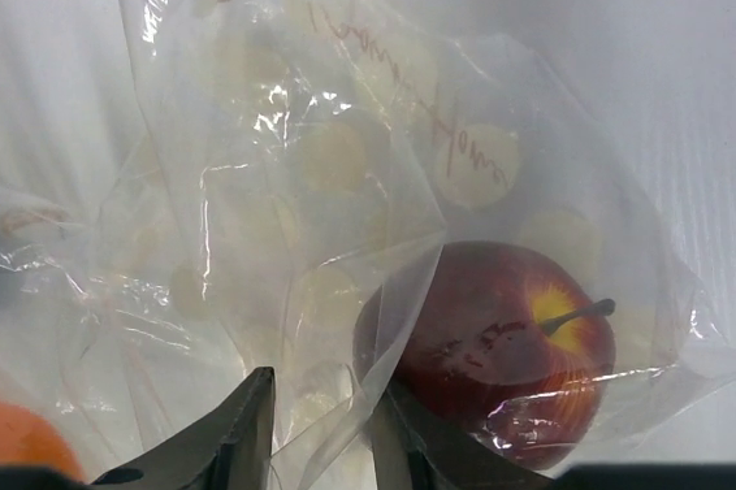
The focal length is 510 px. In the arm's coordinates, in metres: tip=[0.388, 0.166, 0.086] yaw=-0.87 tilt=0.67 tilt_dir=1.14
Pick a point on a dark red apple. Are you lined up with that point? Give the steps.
Dark red apple: at (510, 352)
Going straight down, the gripper lands at: (381, 311)
Offset right in the image: about 0.051 m
Offset up in the image: about 0.006 m, after correcting for the viewing angle (in raw pixels, the point is below the landing spot)
Image right, in the arm's axes = (cos(yaw), sin(yaw)) = (cos(-0.87), sin(-0.87)) = (0.645, -0.764)
Image up, in the arm's axes = (-sin(yaw), cos(yaw)) = (0.764, 0.645)
Move = offset right * image right + offset up * image up = 0.051 * (0.645, -0.764) + 0.006 * (0.764, 0.645) = (0.037, -0.035) m
New position = tip + move = (0.388, 0.166) + (0.037, -0.035) = (0.425, 0.131) m
Length of the move = sqrt(0.037^2 + (-0.035)^2) = 0.051 m
Lined up (within 0.02 m)? 0.051 >= 0.02, so no
